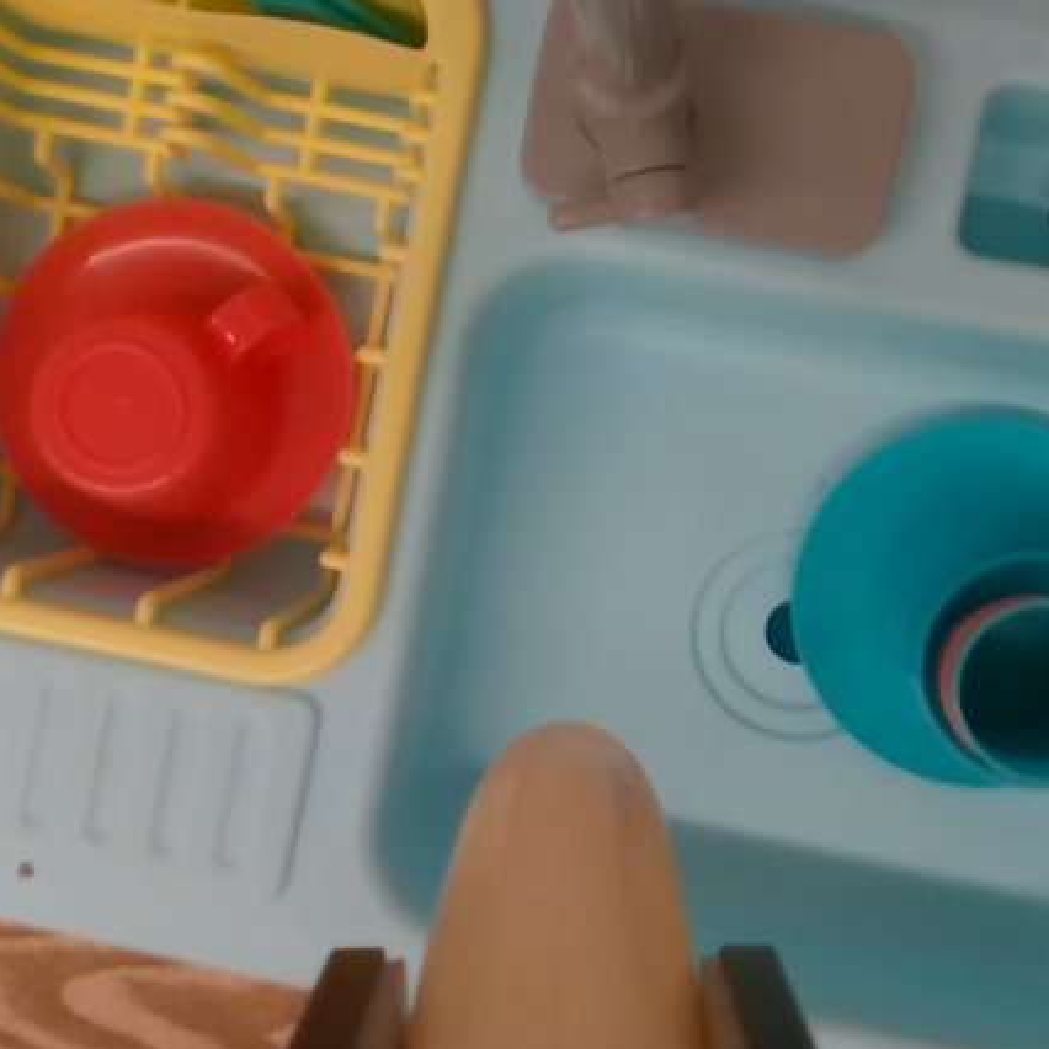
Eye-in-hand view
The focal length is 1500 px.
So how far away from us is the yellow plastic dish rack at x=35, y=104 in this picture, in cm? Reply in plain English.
The yellow plastic dish rack at x=35, y=104 appears at a camera distance of 40.7 cm.
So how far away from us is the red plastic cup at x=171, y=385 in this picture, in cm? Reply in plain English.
The red plastic cup at x=171, y=385 appears at a camera distance of 37.5 cm.
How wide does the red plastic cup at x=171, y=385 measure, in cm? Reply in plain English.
The width across the red plastic cup at x=171, y=385 works out to 9.9 cm.
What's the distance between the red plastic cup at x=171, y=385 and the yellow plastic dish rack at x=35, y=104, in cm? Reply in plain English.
In the real scene, the red plastic cup at x=171, y=385 and the yellow plastic dish rack at x=35, y=104 are separated by 9.4 cm, point to point.
